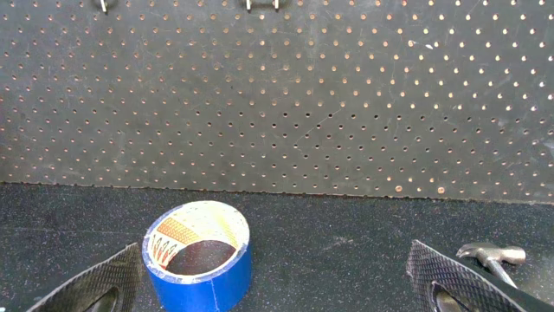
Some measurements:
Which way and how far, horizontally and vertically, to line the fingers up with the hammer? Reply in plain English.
20.0 cm to the right and 13.2 cm down in the gripper's frame.
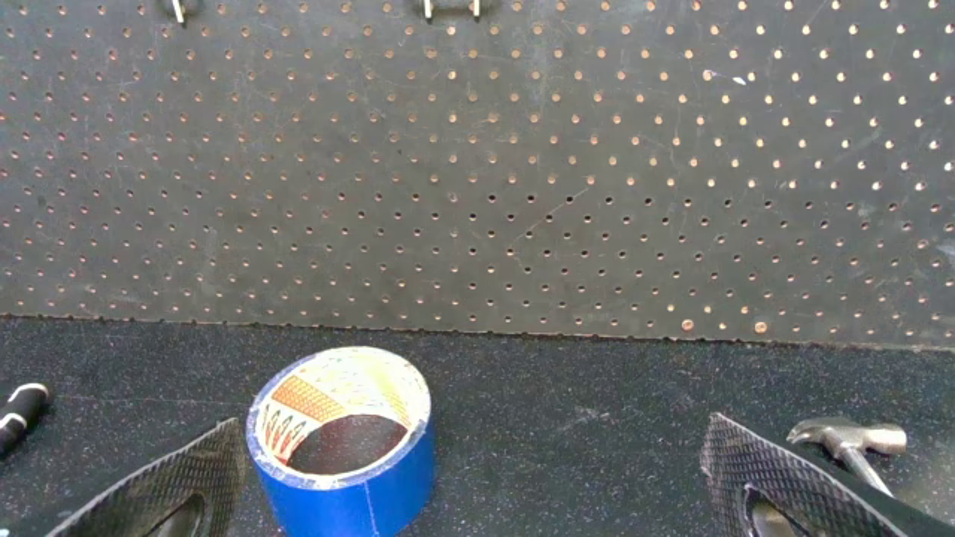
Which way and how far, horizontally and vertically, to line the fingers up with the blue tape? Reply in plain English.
4.8 cm to the left and 11.9 cm down in the gripper's frame.
